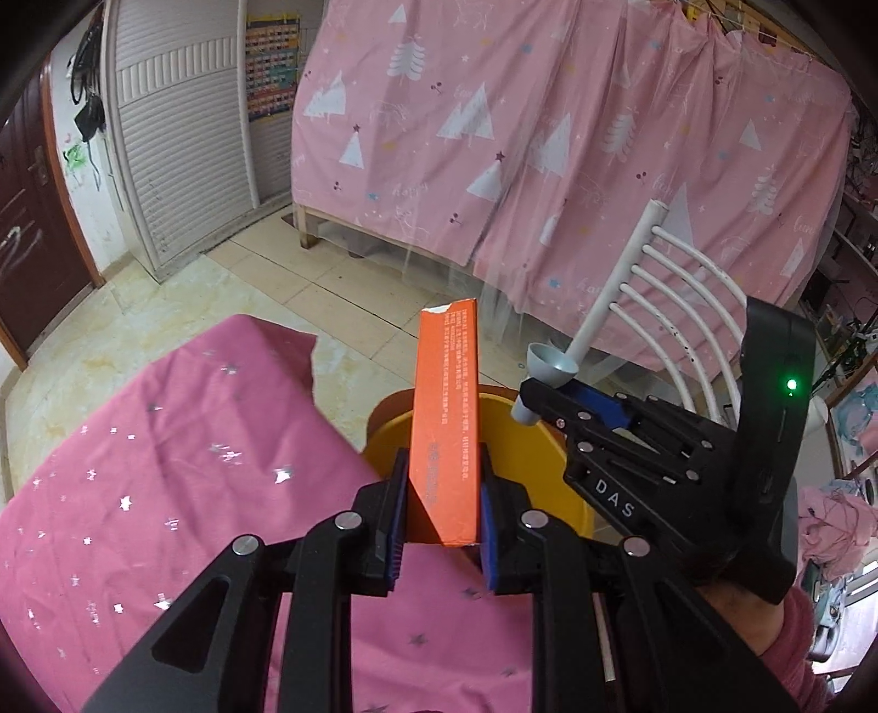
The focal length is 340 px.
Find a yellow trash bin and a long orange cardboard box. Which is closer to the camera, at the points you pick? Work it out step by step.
Yellow trash bin: at (525, 454), depth ≈ 38.5 cm
Long orange cardboard box: at (443, 456), depth ≈ 10.4 cm
Compare the depths: 10.4 < 38.5
Closer: long orange cardboard box
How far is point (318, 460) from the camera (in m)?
0.193
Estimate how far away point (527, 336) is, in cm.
125.6
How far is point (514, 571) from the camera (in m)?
0.067
